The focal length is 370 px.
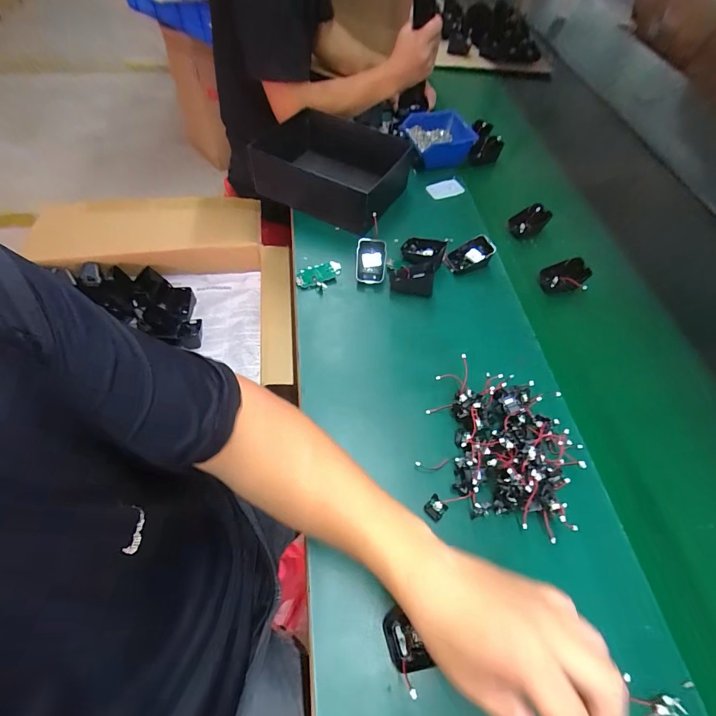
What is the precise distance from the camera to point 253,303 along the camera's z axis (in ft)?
2.666

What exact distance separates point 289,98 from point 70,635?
2.561 ft

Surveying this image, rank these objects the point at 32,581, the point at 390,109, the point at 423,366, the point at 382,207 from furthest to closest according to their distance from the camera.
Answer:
the point at 390,109
the point at 382,207
the point at 423,366
the point at 32,581

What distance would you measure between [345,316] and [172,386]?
0.981 feet

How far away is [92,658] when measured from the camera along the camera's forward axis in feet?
0.751

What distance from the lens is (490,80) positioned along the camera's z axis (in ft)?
3.347

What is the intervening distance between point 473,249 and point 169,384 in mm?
502

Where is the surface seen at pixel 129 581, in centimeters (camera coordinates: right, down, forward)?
(-16.6, 16.3, 27.0)

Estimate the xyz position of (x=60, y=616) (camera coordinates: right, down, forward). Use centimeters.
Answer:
(-16.7, 14.5, 20.8)

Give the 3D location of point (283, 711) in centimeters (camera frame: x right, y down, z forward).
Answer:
(-8.6, 40.6, 42.7)

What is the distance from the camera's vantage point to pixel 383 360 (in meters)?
0.506

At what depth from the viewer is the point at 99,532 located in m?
0.234

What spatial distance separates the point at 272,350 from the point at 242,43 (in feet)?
1.718

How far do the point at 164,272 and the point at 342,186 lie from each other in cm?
46.1

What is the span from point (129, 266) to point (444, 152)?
2.241 ft

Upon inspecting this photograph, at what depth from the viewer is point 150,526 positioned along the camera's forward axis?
296 mm

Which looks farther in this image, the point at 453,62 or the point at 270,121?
the point at 453,62

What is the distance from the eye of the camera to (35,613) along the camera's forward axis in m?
0.196

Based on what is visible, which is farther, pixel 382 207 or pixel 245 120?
pixel 245 120

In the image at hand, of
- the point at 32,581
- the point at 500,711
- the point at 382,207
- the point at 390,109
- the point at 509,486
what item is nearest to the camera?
the point at 32,581

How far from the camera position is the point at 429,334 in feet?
1.732

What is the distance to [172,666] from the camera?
301mm
